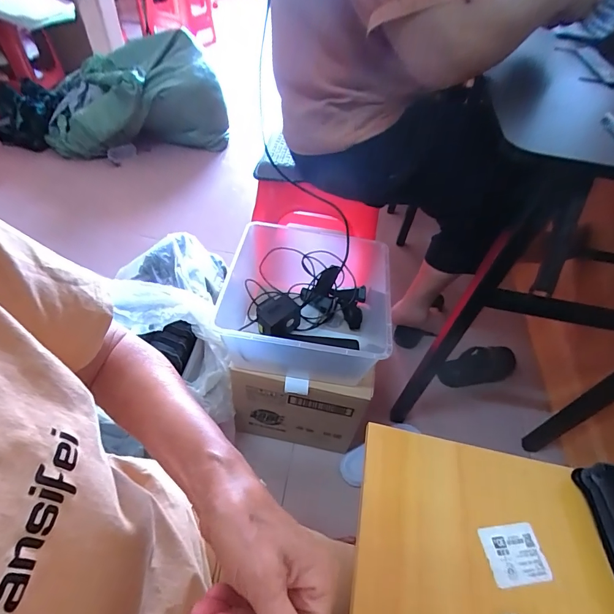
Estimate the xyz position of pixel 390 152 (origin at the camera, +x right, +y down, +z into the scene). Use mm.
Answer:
(159, -296, 716)

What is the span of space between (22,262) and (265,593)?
0.746ft

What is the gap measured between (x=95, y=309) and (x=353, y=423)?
2.052 ft

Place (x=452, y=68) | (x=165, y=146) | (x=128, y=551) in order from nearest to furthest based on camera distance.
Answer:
(x=128, y=551), (x=452, y=68), (x=165, y=146)

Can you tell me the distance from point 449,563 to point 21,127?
1.970 m

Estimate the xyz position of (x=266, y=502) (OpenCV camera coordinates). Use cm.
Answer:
(-2.4, 11.6, 22.2)

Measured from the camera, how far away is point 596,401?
0.771m

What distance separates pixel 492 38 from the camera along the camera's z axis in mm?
619

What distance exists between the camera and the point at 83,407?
23.5cm

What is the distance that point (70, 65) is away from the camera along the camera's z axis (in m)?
1.851

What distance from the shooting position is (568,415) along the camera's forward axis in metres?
0.835

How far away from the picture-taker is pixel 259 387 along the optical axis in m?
0.750

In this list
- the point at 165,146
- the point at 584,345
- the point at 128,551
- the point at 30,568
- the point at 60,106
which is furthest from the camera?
the point at 165,146

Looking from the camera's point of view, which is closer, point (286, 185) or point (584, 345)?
point (286, 185)

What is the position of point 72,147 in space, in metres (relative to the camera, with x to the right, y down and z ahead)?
(-0.968, -0.657, 1.546)

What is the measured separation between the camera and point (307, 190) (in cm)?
83.4

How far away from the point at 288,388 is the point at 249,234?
13.31 inches

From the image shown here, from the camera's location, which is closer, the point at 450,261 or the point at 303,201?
the point at 303,201

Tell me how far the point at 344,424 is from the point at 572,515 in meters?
0.444

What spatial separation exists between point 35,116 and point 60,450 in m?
1.869

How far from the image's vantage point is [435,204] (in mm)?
871

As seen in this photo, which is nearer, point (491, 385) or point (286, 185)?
point (286, 185)

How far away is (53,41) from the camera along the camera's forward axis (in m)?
1.836
